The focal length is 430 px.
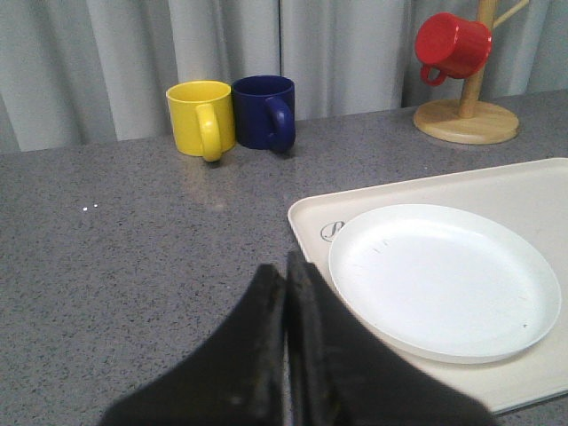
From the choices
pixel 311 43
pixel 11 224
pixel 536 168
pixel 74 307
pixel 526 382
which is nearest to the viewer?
pixel 526 382

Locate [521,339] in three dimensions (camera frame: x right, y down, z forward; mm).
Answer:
(175, 108, 325)

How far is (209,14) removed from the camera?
1.988 feet

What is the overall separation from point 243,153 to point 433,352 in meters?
0.380

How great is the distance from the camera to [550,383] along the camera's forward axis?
0.975ft

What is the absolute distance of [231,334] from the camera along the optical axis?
0.082 metres

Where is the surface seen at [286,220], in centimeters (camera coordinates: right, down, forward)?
(0.2, 3.0, 47.0)

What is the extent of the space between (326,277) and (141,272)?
0.564 ft

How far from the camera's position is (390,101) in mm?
717

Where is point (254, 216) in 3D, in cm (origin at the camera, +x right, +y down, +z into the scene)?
(-3.4, 2.6, 47.9)

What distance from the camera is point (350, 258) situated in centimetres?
40.6

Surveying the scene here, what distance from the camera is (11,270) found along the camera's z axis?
419mm

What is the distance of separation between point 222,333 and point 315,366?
0.061ft

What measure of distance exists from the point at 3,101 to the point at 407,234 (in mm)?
557

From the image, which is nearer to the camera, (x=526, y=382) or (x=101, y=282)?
(x=526, y=382)

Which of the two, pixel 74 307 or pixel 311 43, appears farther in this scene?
pixel 311 43

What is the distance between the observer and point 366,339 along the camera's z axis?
79 millimetres

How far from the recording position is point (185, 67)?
62.6 centimetres

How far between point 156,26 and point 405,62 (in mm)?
380

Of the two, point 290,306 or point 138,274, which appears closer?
point 290,306

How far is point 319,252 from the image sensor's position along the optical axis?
423mm

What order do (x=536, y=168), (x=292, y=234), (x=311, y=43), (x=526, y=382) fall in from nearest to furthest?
(x=526, y=382)
(x=292, y=234)
(x=536, y=168)
(x=311, y=43)

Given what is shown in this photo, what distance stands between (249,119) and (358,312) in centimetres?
33.3
